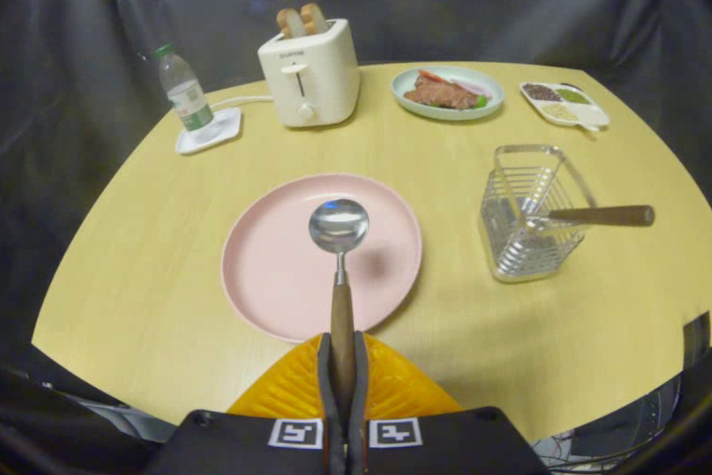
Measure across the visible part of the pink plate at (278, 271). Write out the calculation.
Real size: about 20.6 cm
Opposite edges: (221, 273), (421, 238)
Apparent size = sqrt((421 - 221)^2 + (273 - 238)^2) = 203 px
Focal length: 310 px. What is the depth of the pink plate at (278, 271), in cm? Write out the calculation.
Depth = focal length * real size / apparent size = 310 * 20.6 / 203 = 31.5 cm
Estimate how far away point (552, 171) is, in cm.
24.9
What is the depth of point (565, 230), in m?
0.184
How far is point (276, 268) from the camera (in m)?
0.310
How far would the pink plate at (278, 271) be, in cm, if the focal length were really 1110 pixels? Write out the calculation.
Depth = focal length * real size / apparent size = 1110 * 20.6 / 203 = 112.6 cm
